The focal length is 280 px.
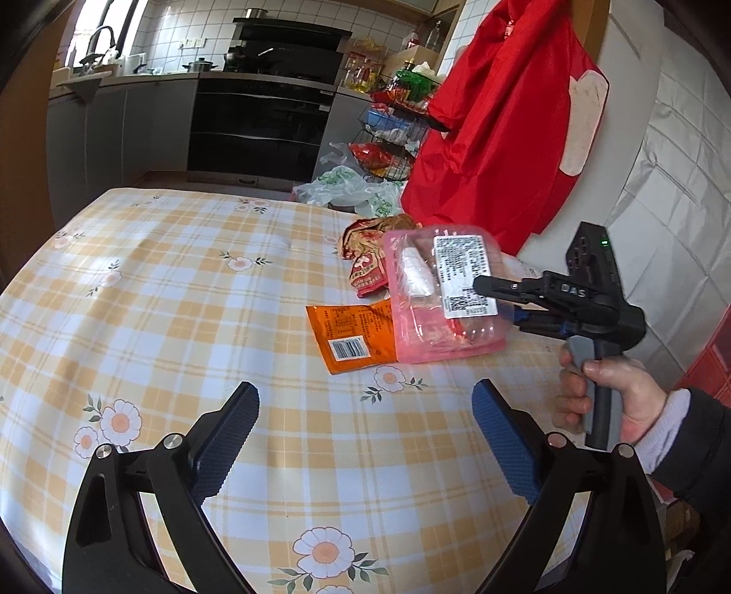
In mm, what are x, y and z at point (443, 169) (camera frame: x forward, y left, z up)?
(627, -198, 335)

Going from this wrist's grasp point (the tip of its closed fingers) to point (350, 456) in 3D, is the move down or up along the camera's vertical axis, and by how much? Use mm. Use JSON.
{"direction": "down", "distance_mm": 80}

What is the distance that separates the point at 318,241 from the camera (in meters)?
0.410

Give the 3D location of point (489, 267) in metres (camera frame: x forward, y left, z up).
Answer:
(0.261, -0.126, 0.037)

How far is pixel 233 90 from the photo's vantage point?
1.224 m

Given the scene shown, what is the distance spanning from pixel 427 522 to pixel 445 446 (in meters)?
0.073

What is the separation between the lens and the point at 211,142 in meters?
1.426

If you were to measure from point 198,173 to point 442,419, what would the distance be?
2016mm

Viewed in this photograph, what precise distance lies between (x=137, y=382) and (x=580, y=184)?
2.979 ft

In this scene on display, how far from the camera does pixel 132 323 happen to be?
202 millimetres

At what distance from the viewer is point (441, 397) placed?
0.257 m

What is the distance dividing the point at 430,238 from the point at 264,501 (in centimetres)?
28.5

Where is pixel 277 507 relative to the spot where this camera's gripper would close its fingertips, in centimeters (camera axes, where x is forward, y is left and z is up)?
(1.3, 5.7, -10.0)

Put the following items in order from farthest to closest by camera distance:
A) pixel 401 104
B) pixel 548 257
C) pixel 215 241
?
pixel 401 104 → pixel 548 257 → pixel 215 241

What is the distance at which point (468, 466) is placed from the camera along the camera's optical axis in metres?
0.204

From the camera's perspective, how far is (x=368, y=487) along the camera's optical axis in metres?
0.173

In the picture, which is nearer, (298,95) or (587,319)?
(587,319)

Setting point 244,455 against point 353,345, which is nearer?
point 244,455

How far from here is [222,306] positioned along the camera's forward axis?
0.259m

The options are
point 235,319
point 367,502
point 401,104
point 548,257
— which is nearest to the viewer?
point 367,502

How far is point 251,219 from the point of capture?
0.407 meters

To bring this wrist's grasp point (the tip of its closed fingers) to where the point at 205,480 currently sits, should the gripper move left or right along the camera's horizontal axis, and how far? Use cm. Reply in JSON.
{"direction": "left", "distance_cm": 4.8}

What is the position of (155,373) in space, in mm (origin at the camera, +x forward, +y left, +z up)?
(180, 172, -57)

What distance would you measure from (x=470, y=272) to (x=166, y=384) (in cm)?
29.1

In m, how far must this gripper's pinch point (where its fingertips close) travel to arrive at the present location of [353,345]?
0.144

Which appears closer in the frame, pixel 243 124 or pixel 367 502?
pixel 367 502

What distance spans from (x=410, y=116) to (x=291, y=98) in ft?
2.700
